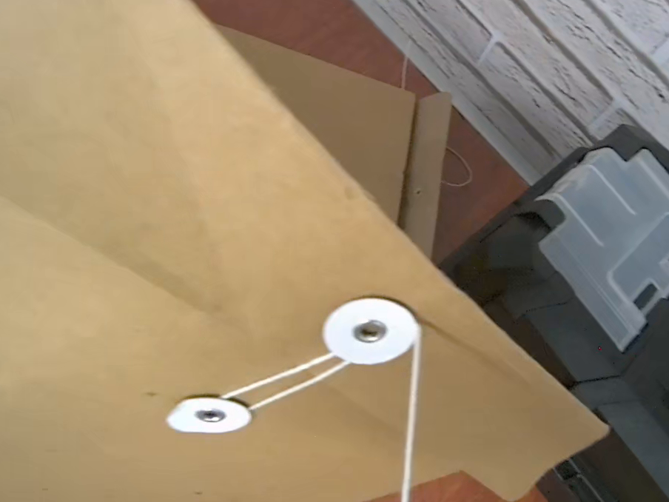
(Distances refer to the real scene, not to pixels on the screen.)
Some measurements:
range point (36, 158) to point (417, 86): 0.51 m
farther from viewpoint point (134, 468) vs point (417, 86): Point (417, 86)
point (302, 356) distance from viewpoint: 0.13 m
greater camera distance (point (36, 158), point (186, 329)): Point (186, 329)
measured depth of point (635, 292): 0.30 m
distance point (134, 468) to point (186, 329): 0.10 m
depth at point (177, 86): 0.08 m
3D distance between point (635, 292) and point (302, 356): 0.26 m
